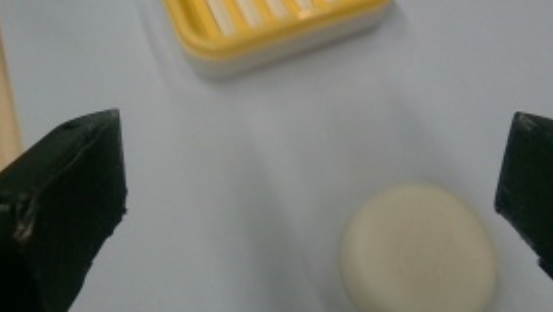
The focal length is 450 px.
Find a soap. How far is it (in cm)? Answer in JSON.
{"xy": [415, 261], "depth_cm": 18.6}
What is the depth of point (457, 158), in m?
0.248
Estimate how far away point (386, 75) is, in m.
0.270
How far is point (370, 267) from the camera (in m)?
0.186
